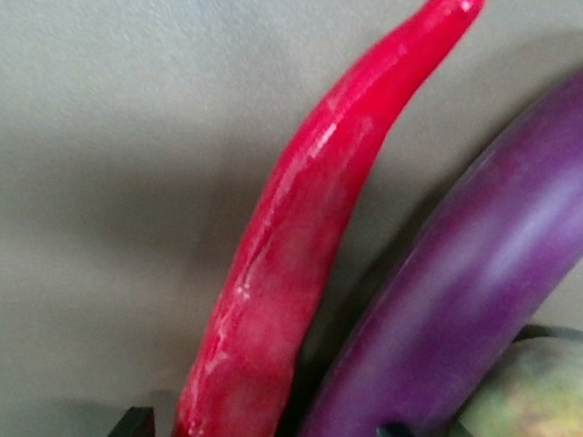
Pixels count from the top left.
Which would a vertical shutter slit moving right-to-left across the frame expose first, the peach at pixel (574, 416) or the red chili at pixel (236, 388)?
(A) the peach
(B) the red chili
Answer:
A
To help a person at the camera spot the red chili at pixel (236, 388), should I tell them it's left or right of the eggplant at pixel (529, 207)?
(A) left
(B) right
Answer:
A
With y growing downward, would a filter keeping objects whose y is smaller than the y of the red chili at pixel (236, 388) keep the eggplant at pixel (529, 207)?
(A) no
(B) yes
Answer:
B
